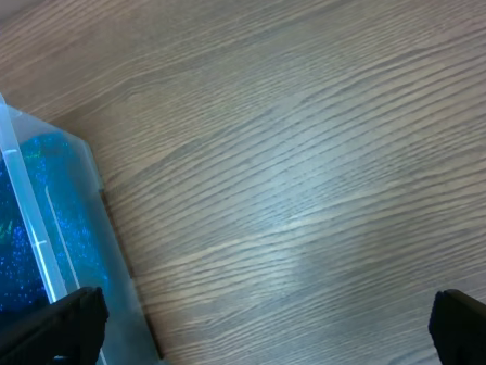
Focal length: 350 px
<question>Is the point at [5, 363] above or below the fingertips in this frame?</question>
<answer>Below</answer>
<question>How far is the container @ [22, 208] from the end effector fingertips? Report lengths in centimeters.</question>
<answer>Around 26.7 cm</answer>
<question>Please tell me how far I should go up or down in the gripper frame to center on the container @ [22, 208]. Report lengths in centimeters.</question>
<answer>Down by 6.6 cm</answer>
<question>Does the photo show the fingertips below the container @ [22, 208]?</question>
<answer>Yes</answer>
